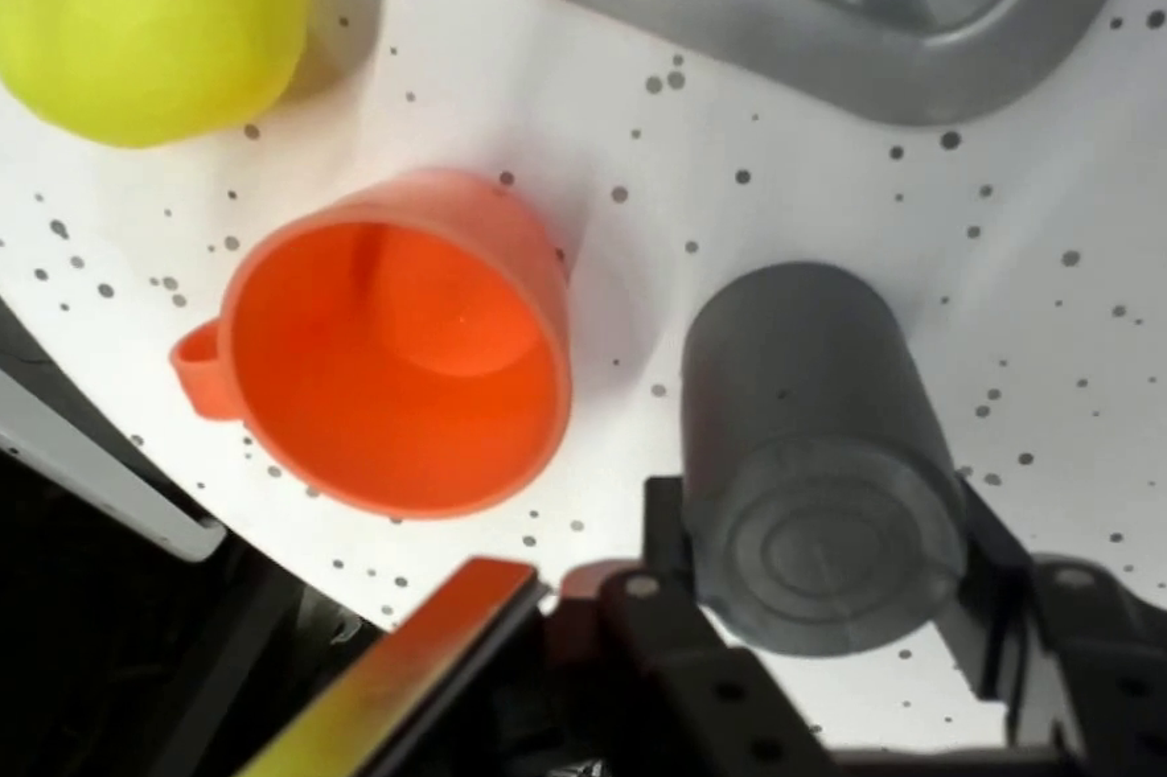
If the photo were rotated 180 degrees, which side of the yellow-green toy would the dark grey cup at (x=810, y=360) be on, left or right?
left

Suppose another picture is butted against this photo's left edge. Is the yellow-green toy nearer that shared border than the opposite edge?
yes

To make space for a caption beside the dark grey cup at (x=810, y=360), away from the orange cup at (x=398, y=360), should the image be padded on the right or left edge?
right

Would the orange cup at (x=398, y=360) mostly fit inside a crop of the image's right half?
no

